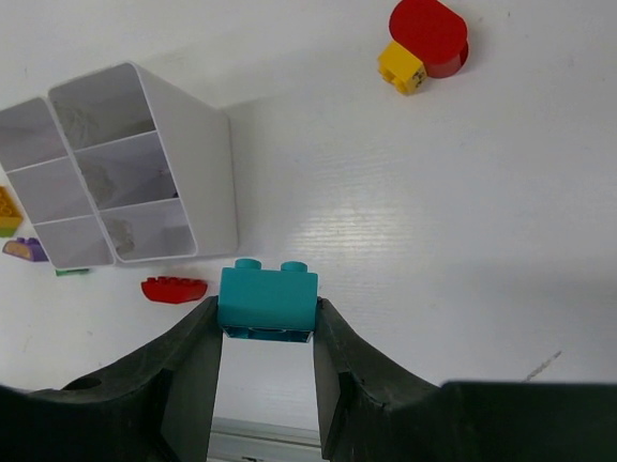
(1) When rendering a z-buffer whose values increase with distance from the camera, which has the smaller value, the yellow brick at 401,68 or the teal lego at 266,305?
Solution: the teal lego
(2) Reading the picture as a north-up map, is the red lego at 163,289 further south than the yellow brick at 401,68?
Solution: yes
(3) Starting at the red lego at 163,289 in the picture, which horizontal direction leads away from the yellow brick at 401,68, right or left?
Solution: left
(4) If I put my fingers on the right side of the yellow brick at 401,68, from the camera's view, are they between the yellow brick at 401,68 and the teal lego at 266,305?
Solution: no
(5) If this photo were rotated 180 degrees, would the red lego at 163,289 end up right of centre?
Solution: yes
